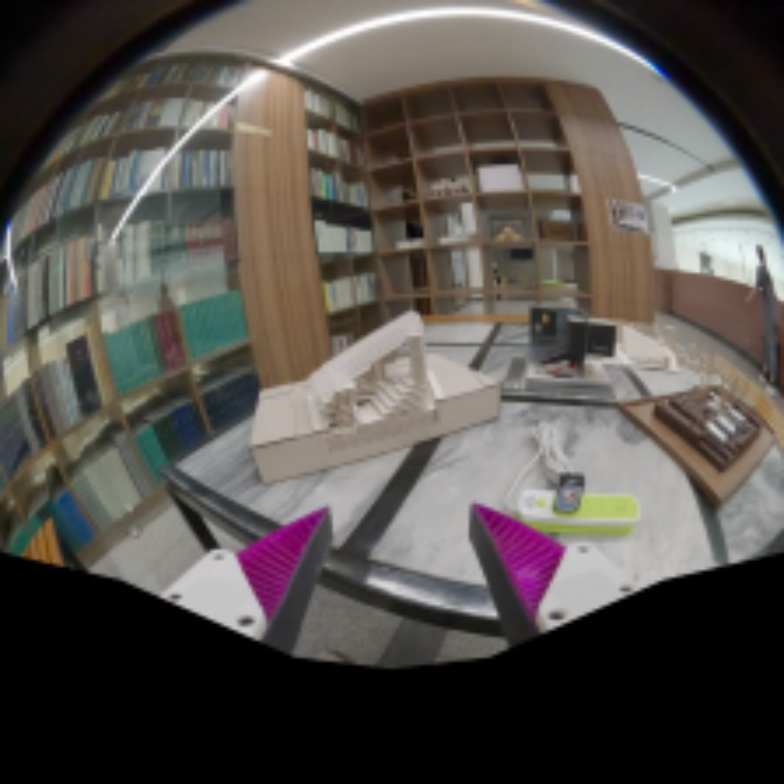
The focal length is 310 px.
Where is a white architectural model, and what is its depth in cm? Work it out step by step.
Location: (383, 393)
Endpoints: (353, 349), (386, 449)
Span in pixels = √((386 − 353)² + (449 − 349)²) = 105 px
Actual span ≈ 21.7 cm
Distance from the camera = focal length × actual span / span in pixels = 310 × 21.7 / 105 = 64.1 cm
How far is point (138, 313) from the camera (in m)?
1.026
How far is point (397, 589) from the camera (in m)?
0.314
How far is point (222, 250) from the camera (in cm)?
144.6
